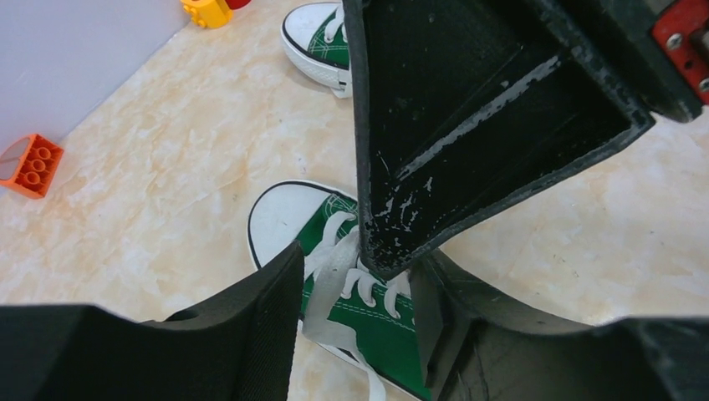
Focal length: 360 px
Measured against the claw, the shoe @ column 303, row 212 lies left.
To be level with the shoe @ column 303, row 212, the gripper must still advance 0.068 meters.
